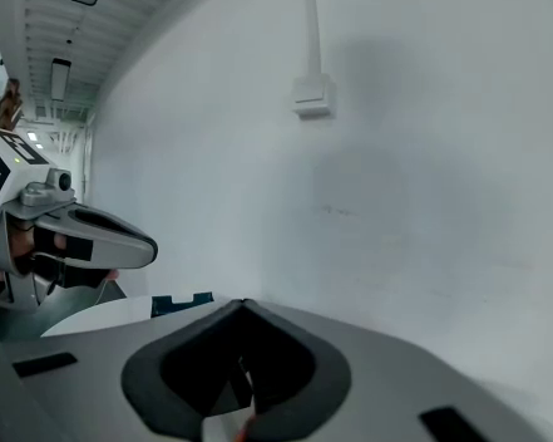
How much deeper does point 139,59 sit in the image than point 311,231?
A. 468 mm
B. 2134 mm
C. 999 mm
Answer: A. 468 mm
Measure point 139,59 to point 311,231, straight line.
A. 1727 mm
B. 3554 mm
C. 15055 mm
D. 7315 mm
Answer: A. 1727 mm
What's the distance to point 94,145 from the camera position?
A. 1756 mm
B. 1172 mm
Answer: A. 1756 mm
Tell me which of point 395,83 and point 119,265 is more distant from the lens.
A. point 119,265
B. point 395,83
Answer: B. point 395,83
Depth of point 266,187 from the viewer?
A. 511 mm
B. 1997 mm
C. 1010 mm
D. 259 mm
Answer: A. 511 mm
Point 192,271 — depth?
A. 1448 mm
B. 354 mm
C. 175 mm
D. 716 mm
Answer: D. 716 mm
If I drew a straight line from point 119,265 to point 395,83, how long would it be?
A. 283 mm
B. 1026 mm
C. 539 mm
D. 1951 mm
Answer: C. 539 mm
